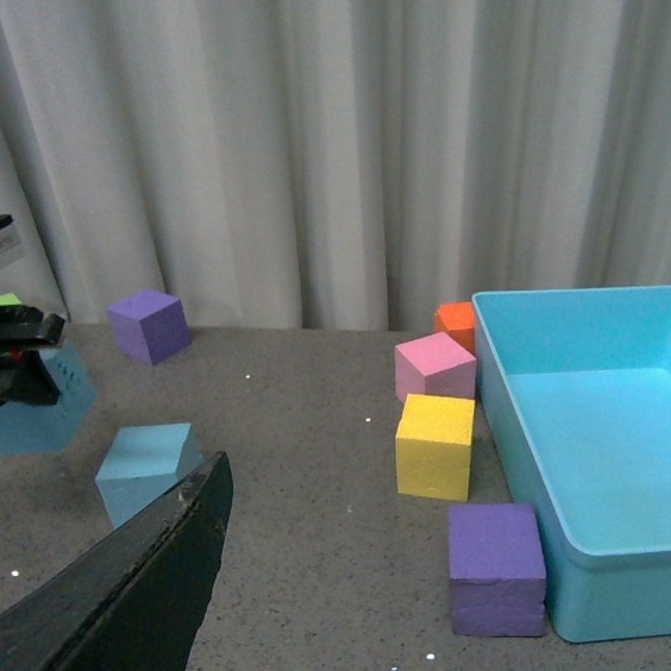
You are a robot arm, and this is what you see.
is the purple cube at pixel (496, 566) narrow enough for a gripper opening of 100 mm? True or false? True
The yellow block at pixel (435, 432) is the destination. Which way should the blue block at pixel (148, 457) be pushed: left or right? Right
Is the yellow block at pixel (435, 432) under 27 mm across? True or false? False
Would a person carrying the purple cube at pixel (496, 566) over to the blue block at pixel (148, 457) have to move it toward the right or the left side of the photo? Left
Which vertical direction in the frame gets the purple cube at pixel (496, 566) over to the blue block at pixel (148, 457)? Up
